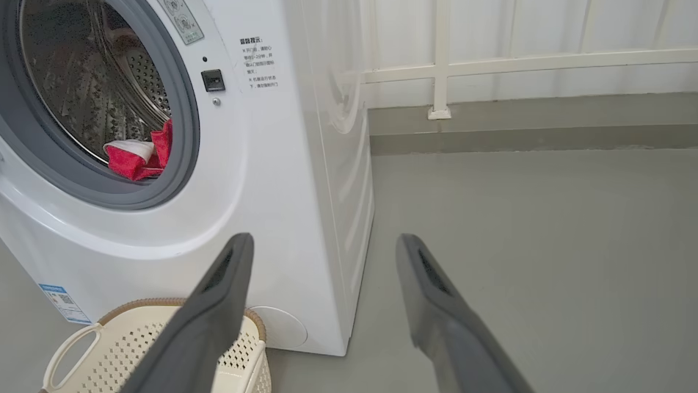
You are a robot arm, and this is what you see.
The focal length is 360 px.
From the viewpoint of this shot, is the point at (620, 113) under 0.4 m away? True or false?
false
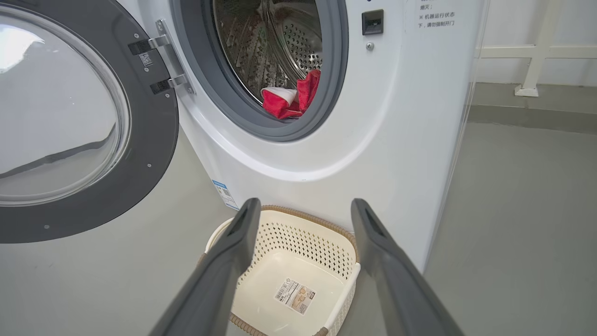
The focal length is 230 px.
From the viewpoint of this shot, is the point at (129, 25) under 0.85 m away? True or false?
true
